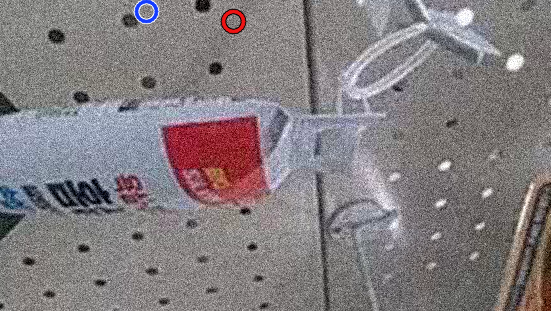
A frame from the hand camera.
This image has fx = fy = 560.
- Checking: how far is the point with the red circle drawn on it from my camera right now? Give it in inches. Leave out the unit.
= 9
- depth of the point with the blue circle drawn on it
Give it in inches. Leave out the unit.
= 8
